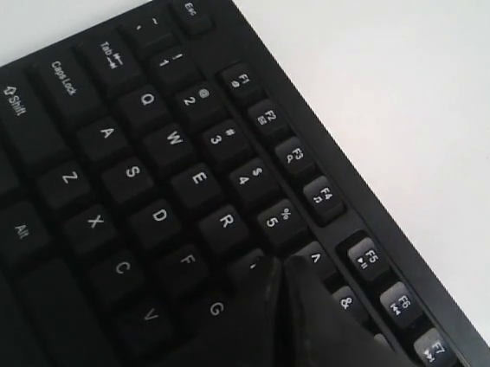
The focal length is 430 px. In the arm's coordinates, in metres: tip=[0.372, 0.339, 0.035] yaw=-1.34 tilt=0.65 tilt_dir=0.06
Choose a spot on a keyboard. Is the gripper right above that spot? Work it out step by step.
Keyboard: at (168, 160)
Going straight down, the gripper lands at: (267, 310)
Gap right in the picture ~ -0.038 m
Gap up in the picture ~ 0.054 m
Picture right, in the arm's axes = (cos(yaw), sin(yaw)) = (cos(-1.34), sin(-1.34)) = (0.229, -0.973)
Picture up, in the arm's axes = (-sin(yaw), cos(yaw)) = (0.973, 0.229)
Move = gap right * picture right + gap up * picture up = -0.038 * (0.229, -0.973) + 0.054 * (0.973, 0.229) = (0.044, 0.049) m
New position = tip + move = (0.372, 0.339) + (0.044, 0.049) = (0.416, 0.388) m
Distance to move = sqrt(0.044**2 + 0.049**2) = 0.066 m
Lined up (within 0.02 m)? 0.066 >= 0.02, so no
